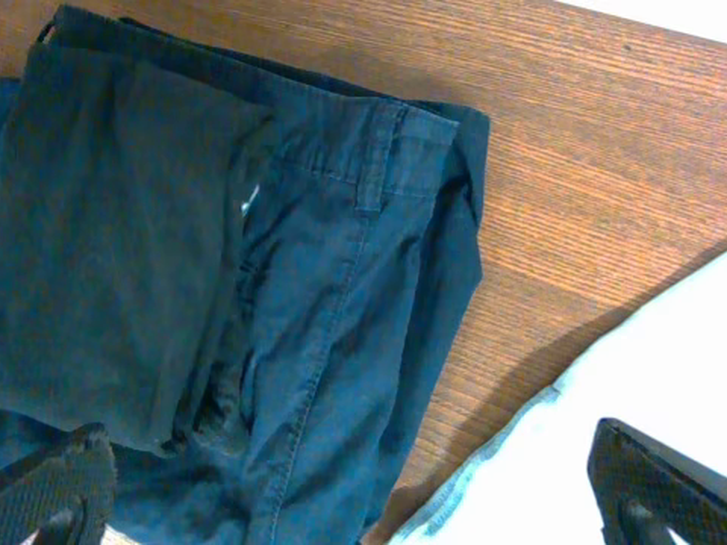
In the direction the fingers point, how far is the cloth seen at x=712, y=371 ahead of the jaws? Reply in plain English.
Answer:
The axial distance from the jaws to the cloth seen at x=712, y=371 is 12.2 cm.
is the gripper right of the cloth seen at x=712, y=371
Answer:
no
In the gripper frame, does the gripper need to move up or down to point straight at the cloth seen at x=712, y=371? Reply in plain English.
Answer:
In gripper coordinates, pointing straight at the cloth seen at x=712, y=371 requires the gripper to move down.
